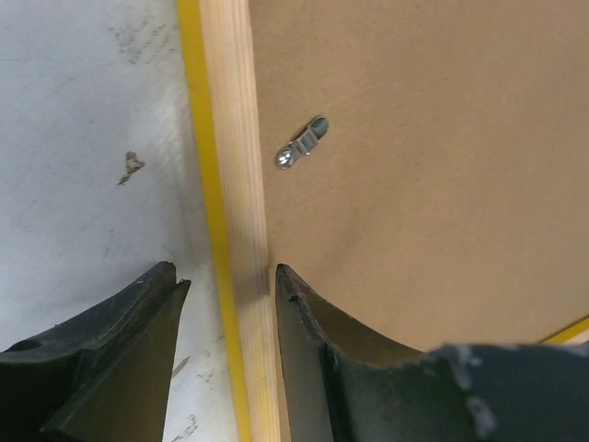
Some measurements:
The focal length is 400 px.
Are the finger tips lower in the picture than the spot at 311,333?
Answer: No.
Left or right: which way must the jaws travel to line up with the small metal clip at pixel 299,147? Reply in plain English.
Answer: Relative to my fingers, the small metal clip at pixel 299,147 is on my right.
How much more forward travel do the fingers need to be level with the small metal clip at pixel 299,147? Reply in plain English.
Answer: In the gripper's forward direction, the gap from the tips to the small metal clip at pixel 299,147 measures 0.031m.
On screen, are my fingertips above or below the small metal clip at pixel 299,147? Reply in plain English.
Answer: The fingertips appear below the small metal clip at pixel 299,147 in the picture.
